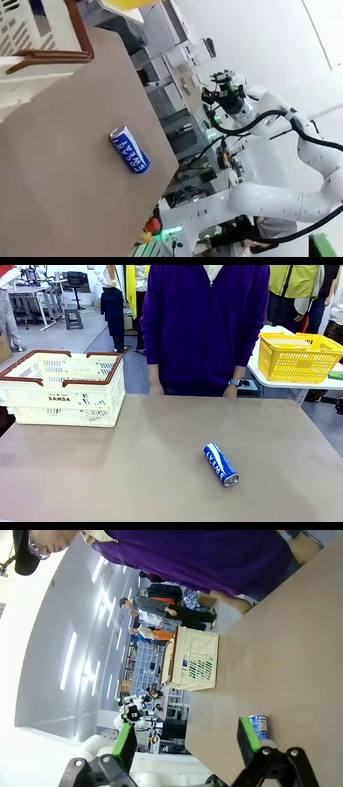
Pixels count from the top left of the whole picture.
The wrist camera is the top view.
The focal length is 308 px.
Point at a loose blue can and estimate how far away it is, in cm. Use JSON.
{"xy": [128, 151], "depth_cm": 78.0}
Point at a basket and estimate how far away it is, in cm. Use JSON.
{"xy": [9, 80], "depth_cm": 24.8}
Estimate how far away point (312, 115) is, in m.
4.367
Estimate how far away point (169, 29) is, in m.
3.619
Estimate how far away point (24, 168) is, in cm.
43.6
